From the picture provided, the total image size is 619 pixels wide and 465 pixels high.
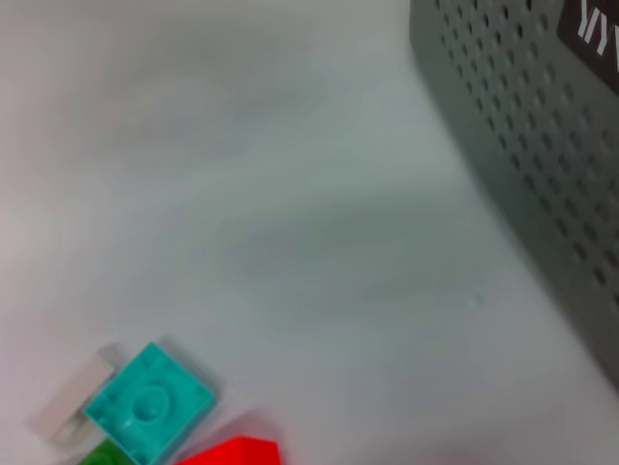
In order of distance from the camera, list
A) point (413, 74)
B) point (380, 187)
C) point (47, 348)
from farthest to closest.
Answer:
1. point (413, 74)
2. point (380, 187)
3. point (47, 348)

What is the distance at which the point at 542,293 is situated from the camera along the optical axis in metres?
0.219

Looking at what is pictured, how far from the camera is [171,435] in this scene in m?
0.191

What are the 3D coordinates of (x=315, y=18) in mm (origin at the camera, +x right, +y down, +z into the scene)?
(0, -118, 321)

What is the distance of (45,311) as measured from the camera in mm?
229

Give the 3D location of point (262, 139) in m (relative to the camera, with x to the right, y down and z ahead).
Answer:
(-0.025, -0.045, 0.274)

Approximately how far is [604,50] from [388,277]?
0.368 ft

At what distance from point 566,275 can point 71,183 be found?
0.207 metres

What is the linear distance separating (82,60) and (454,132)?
0.196 meters

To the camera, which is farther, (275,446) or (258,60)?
(258,60)

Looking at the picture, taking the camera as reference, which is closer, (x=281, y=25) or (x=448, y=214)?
(x=448, y=214)

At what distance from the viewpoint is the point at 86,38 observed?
1.049ft

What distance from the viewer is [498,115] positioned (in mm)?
208

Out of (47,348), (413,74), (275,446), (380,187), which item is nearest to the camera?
(275,446)

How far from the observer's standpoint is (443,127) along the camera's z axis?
0.268 meters

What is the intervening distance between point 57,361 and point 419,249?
14.4 cm

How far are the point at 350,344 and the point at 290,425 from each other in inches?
1.42

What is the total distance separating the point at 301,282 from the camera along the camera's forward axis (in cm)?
23.1

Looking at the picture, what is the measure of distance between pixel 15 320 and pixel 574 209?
204 mm

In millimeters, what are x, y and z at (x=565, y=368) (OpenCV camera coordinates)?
(87, 46, 207)

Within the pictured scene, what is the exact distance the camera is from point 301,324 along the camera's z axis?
0.221m

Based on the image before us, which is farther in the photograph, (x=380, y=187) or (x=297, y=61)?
(x=297, y=61)

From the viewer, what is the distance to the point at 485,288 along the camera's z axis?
0.226 m
